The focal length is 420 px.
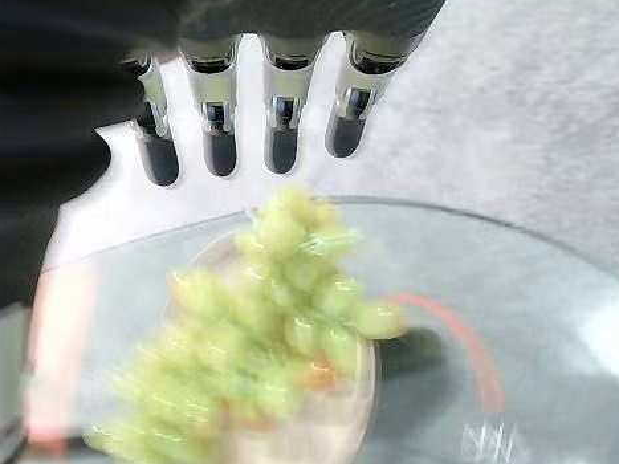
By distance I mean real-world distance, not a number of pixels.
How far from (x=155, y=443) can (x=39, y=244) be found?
249mm

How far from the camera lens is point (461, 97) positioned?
0.840 meters

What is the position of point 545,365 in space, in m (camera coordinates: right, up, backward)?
(0.152, -0.088, -0.293)

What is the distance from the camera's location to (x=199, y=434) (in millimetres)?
270

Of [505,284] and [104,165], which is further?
[505,284]

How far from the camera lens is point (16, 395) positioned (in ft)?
0.272

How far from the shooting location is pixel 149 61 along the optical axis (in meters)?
0.073

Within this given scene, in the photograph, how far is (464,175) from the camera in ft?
2.583

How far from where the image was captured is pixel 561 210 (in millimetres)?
708

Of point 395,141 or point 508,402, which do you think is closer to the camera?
point 508,402

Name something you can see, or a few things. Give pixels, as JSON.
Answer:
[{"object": "grapes", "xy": [257, 336]}]

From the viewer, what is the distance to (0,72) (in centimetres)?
4.6

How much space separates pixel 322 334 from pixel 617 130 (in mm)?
680

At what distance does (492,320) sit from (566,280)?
0.169 ft

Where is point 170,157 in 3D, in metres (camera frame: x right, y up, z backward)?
(-0.055, 0.029, -0.161)

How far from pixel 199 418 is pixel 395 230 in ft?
0.701

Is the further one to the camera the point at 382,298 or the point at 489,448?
the point at 382,298

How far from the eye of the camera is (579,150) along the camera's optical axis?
727mm
